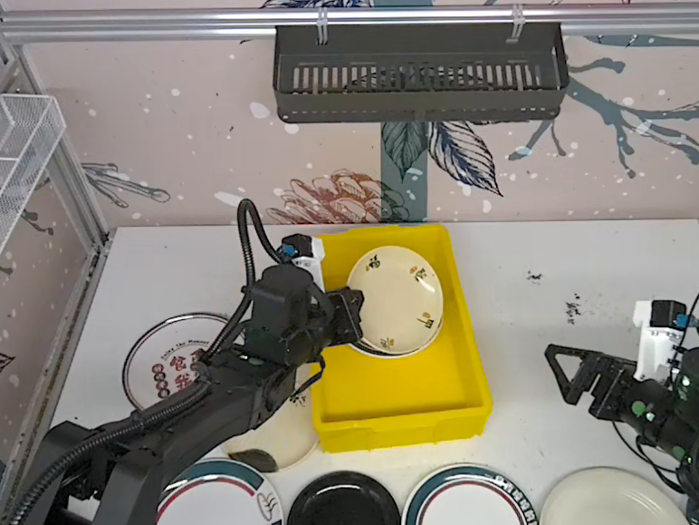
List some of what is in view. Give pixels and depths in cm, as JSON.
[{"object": "black hanging wire basket", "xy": [352, 72], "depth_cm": 97.6}]
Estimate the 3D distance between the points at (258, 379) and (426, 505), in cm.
35.9
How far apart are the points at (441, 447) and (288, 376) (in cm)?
33.7
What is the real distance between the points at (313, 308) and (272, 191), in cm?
49.0
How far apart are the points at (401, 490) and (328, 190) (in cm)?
58.2
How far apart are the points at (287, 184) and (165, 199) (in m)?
0.24
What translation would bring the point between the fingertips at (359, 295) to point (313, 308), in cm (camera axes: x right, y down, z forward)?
-5.3, 1.5, -10.4
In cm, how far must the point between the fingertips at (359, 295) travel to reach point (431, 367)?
20.2
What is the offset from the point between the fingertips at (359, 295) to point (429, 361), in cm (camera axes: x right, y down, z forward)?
10.9, 10.7, 13.7
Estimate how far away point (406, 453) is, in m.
0.94
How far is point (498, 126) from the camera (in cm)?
114.5
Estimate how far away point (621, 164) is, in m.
1.21
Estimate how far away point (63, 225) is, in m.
1.20
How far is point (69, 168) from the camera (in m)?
1.16
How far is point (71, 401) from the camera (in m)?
1.02
